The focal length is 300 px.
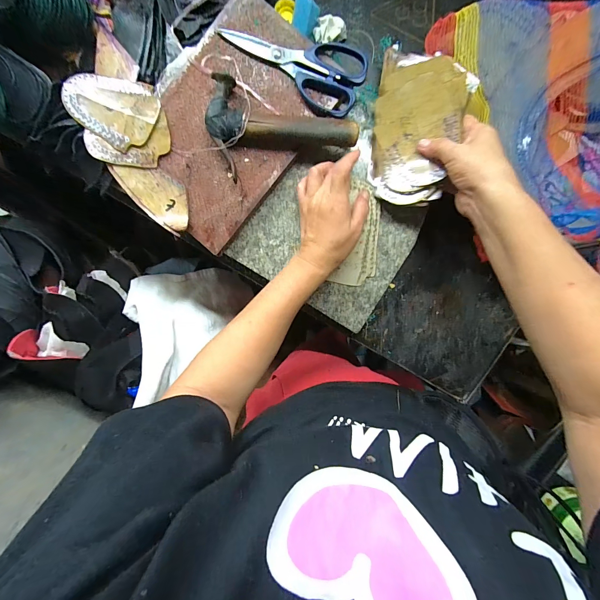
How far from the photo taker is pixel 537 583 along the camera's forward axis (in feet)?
0.557

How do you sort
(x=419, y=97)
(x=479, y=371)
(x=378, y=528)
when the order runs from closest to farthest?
(x=378, y=528) < (x=419, y=97) < (x=479, y=371)

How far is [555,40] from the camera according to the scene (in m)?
0.348

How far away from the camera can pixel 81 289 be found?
22.75 inches

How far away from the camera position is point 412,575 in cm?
17.6

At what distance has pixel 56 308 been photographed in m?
0.554

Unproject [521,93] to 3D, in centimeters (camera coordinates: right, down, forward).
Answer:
(25.7, -23.9, 34.9)

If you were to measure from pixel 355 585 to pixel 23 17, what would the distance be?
2.009 ft

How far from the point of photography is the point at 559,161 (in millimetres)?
375

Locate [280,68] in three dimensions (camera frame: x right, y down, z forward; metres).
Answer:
(-0.024, -0.288, 0.373)

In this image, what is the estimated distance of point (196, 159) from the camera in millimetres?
390

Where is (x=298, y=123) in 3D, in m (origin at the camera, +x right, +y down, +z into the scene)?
(-0.002, -0.210, 0.358)

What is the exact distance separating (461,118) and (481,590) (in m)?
0.412

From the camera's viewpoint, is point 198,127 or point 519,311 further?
point 198,127

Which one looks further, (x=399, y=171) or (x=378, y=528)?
(x=399, y=171)

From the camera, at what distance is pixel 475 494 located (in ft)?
0.727

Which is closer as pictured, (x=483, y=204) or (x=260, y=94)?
(x=483, y=204)

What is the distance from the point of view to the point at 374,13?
40.8 centimetres

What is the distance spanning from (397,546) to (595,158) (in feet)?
1.534

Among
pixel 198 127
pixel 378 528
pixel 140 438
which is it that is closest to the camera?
pixel 378 528

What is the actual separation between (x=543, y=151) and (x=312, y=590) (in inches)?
18.81

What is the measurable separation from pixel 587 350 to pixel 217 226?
0.401 m

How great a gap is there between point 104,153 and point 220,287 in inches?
12.61
